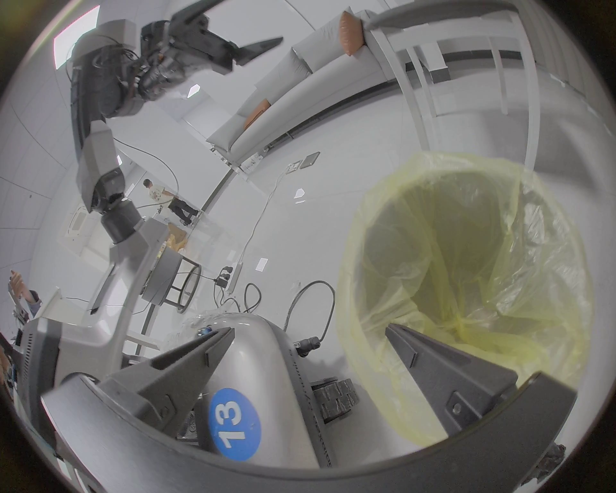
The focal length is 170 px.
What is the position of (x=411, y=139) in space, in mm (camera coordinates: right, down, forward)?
(428, -439, 533)

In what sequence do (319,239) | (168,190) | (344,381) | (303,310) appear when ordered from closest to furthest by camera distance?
(344,381) < (303,310) < (319,239) < (168,190)

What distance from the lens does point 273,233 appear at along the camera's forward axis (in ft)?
2.619

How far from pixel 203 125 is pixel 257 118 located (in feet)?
8.861

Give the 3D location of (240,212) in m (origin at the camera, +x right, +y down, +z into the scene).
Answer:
(-0.569, -0.293, 1.337)

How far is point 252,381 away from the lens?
0.538 feet

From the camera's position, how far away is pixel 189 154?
268.6 cm

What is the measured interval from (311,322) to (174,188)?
393.4cm

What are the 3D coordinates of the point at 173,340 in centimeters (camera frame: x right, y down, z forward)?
(-40.1, 28.1, 37.0)

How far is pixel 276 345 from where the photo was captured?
209mm

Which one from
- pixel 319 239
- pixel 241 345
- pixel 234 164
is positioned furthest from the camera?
pixel 234 164

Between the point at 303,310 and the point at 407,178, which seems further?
the point at 303,310

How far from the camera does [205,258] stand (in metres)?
1.372

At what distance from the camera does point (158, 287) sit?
37.97 inches

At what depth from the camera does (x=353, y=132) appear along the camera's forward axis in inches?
33.66

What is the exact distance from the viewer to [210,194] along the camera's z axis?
3209 mm

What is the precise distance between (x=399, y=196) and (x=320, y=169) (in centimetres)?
77.0

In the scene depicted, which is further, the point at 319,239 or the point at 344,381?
the point at 319,239

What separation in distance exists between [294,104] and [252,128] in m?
0.695

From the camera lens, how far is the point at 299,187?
0.885m

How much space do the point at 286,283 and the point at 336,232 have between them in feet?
0.803

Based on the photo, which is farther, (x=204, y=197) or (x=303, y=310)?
(x=204, y=197)

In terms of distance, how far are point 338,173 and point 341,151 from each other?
8.13 inches
